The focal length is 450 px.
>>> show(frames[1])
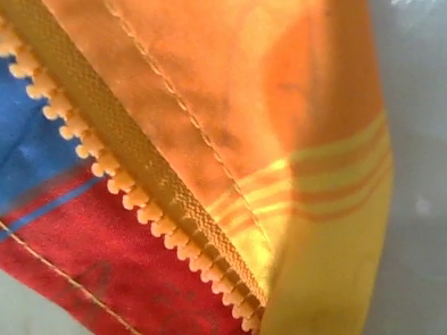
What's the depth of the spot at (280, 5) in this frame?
6.4 cm

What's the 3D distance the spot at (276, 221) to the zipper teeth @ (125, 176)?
2.7 cm

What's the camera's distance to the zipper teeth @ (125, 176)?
7.8 cm

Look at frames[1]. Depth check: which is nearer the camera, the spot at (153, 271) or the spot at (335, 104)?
the spot at (335, 104)

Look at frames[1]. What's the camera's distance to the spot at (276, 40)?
6.6 cm

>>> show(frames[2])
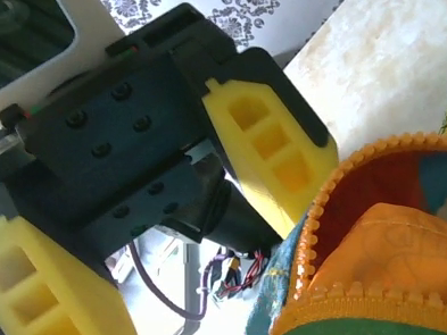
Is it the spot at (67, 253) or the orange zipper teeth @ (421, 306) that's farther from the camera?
the spot at (67, 253)

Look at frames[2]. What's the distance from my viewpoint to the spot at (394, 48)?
41.8 cm

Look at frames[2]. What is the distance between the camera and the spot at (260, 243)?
43.3 cm

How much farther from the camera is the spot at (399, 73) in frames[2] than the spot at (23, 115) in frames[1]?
31.5 cm

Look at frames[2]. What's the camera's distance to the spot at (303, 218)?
11.8 cm

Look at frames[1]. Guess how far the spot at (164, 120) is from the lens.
7.5 cm

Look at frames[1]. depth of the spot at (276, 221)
7.5 cm

